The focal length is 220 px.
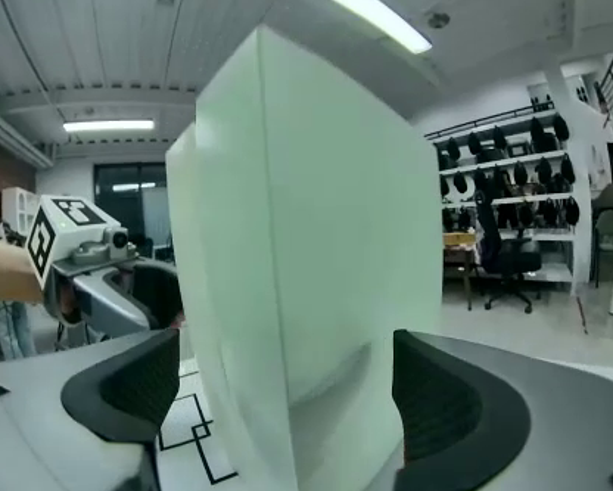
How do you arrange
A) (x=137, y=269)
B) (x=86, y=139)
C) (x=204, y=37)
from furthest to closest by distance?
(x=86, y=139), (x=204, y=37), (x=137, y=269)

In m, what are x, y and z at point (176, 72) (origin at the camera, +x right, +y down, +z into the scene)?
(-1.460, -1.951, 1.843)

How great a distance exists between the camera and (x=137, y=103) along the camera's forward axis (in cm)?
195.4

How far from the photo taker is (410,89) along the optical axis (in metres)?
2.89

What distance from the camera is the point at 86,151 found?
283.8 cm

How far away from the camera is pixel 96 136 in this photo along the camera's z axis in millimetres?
2650

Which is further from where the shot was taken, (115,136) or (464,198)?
(115,136)

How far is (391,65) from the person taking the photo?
89.88 inches

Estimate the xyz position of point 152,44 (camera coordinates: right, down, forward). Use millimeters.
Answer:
(-1442, -1899, 1334)

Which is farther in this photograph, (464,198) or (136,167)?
(136,167)

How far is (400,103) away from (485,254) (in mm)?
2749

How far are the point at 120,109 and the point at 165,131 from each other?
1082mm

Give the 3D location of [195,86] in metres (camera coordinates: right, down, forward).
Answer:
(-1.377, -1.995, 2.183)

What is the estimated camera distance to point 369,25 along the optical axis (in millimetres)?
1426

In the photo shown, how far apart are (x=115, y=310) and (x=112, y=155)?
518.7 cm

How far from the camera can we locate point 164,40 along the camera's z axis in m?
1.34

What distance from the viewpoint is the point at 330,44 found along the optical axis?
1.87m

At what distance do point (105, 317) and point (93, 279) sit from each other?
4.1cm

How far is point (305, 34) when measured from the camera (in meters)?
1.68

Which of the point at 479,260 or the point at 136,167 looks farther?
the point at 136,167

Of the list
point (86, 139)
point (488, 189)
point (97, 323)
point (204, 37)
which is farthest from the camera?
point (86, 139)

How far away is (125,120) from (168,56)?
41.09 inches

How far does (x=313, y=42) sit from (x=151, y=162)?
3885mm
